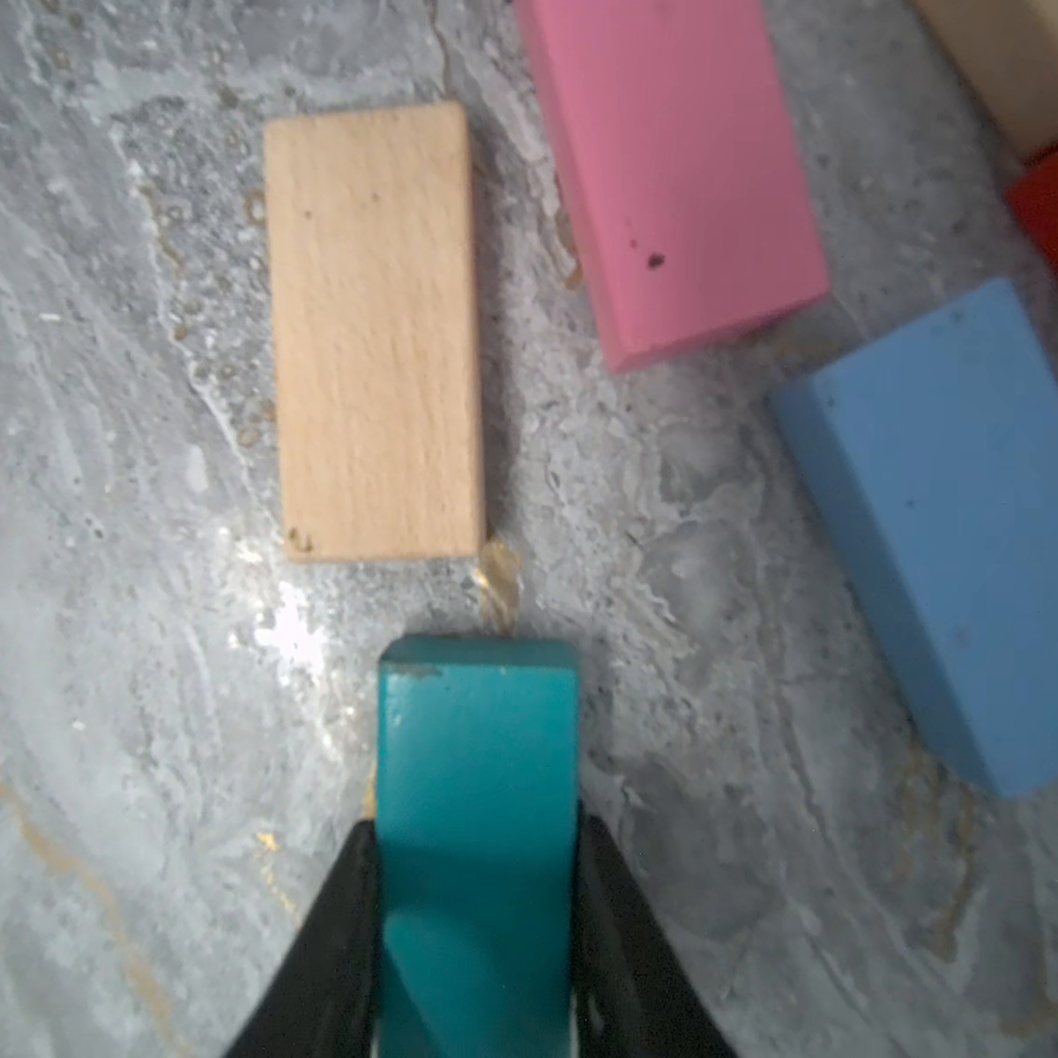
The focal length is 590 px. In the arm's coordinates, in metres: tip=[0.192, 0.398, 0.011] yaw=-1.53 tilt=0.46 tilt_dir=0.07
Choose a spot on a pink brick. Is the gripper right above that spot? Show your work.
Pink brick: pixel (657, 75)
Spot straight below the gripper: (484, 854)
Gap right in the image ≈ 0.022 m
Gap up in the image ≈ 0.105 m
Image right, in the arm's axes = (cos(yaw), sin(yaw)) = (cos(-1.53), sin(-1.53)) = (0.041, -0.999)
Image up, in the arm's axes = (-sin(yaw), cos(yaw)) = (0.999, 0.041)
Move = gap right × image right + gap up × image up = 0.022 × (0.041, -0.999) + 0.105 × (0.999, 0.041) = (0.106, -0.018) m
Goal = tip + move = (0.192, 0.398) + (0.106, -0.018) = (0.298, 0.380) m
Distance to move = √(0.106² + (-0.018)²) = 0.108 m
Lined up (within 0.02 m)? 0.108 ≥ 0.02, so no
